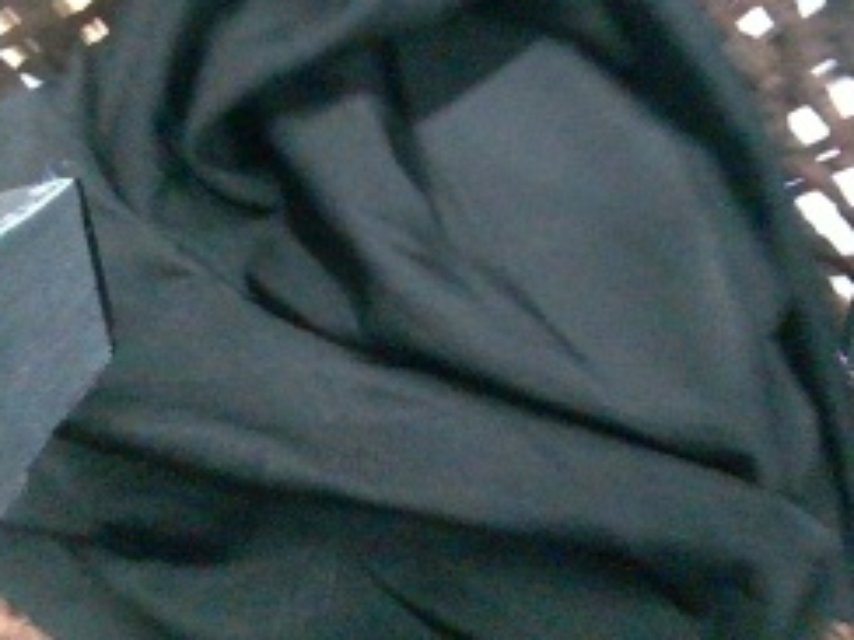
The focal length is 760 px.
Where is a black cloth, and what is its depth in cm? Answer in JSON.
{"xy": [453, 459], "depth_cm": 10.0}
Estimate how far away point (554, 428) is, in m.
0.10
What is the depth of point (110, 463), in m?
0.11
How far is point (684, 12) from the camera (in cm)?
10.9
